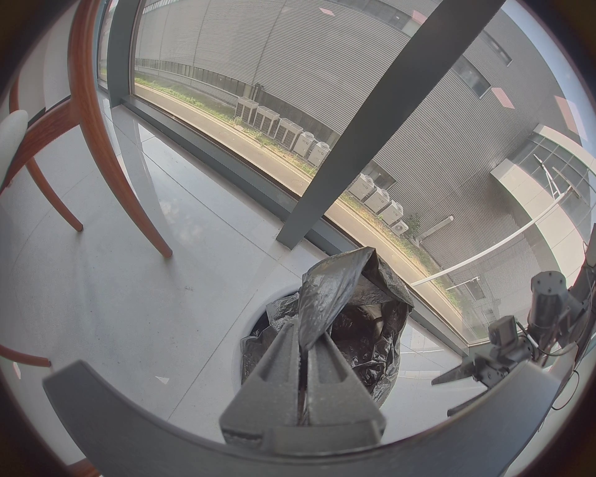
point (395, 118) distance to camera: 174mm
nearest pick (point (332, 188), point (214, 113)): point (332, 188)
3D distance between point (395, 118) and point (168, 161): 707mm
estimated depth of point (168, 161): 471mm
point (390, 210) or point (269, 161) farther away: point (269, 161)
